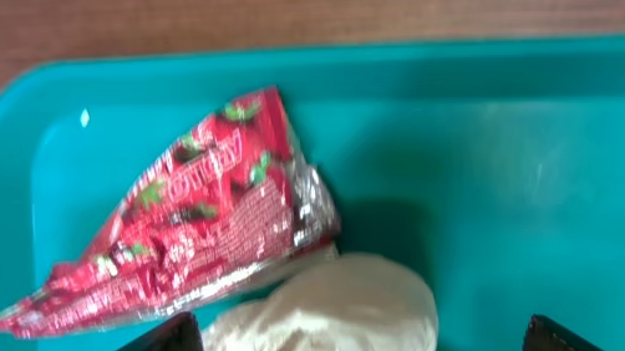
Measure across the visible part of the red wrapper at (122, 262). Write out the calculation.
Actual size ≈ 11.5 cm
Edge pixels: (7, 330), (303, 158)
Size in the image = √((303 − 7)² + (330 − 158)²) = 342 px
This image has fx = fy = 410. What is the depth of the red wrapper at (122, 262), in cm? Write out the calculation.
Depth = focal length × actual size / size in the image = 410 × 11.5 / 342 = 13.8 cm
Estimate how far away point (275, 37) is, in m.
0.158
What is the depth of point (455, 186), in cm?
14.6
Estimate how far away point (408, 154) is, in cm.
14.8
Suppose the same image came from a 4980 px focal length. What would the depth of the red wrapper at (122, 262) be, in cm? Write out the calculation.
Depth = focal length × actual size / size in the image = 4980 × 11.5 / 342 = 167.5 cm
